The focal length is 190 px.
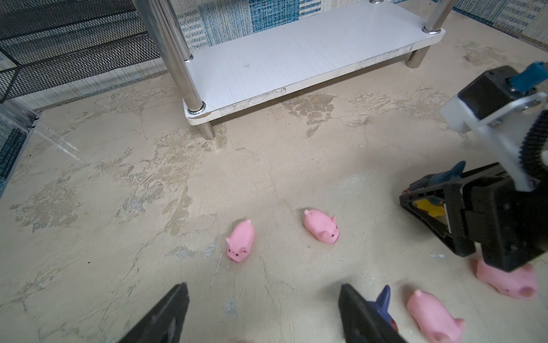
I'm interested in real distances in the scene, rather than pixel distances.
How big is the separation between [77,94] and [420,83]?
800 mm

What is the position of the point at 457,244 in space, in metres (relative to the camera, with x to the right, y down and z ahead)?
(0.180, 0.068, 0.176)

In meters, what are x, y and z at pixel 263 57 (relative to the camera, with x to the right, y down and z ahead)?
(0.000, -0.198, 0.375)

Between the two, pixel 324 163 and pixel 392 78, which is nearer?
pixel 324 163

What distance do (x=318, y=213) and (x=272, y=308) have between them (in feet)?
0.38

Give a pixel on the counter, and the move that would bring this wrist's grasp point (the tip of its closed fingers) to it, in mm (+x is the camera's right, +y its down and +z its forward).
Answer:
(308, 51), offset (89, -255, 275)

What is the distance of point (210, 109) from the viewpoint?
1.018ft

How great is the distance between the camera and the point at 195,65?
0.39 metres

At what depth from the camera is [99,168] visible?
0.36 metres

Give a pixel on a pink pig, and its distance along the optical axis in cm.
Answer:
(240,241), 23.8 cm

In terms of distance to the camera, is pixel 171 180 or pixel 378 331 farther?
pixel 171 180

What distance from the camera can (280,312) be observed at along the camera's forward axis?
217 mm

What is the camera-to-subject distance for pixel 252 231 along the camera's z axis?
0.815 feet

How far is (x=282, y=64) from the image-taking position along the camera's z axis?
35.5cm

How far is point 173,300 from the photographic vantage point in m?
0.08

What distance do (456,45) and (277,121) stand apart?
1.505 feet

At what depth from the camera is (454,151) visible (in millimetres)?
299

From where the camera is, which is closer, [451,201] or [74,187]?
[451,201]

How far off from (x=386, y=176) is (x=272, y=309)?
23.4cm
